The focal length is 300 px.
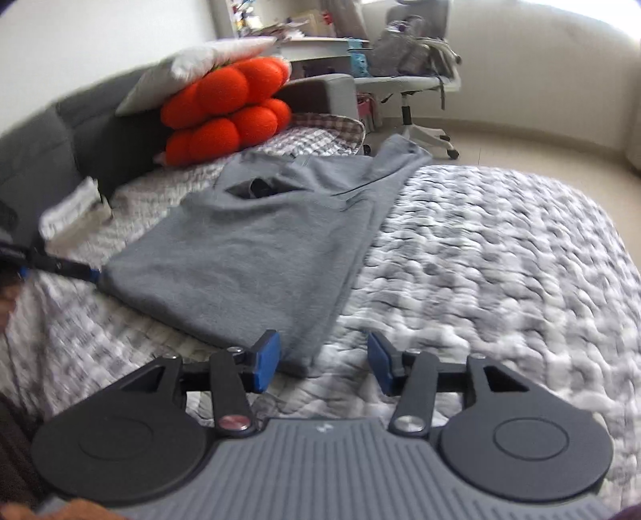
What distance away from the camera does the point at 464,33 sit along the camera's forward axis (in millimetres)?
1402

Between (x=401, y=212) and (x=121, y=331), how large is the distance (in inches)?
11.28

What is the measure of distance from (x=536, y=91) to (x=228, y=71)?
6.633 ft

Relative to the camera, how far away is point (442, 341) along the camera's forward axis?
0.520 ft

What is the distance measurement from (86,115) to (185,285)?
909 mm

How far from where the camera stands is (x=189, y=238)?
0.974ft

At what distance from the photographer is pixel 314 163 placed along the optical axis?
408mm

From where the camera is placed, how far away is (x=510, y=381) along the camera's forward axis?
2.70 inches

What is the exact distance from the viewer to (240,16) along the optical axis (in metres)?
1.114

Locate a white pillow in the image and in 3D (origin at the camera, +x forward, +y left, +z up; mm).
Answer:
(200,68), at (580, 303, 493)

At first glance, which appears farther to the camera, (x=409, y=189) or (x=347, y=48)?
(x=347, y=48)

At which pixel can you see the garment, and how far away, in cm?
(261, 260), 24.7 cm

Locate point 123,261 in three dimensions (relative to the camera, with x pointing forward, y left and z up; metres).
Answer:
(0.289, 0.229, 0.004)

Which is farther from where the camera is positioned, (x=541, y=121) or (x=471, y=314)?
(x=541, y=121)

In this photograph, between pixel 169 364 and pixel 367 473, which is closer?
pixel 367 473

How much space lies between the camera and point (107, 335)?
0.698 ft

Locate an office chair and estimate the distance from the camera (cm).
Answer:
(409, 81), 117.6 cm

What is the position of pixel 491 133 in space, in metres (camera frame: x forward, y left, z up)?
(1.777, -1.251, 0.972)

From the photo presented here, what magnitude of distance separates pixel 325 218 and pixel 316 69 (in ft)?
6.507

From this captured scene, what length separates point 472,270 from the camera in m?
0.198
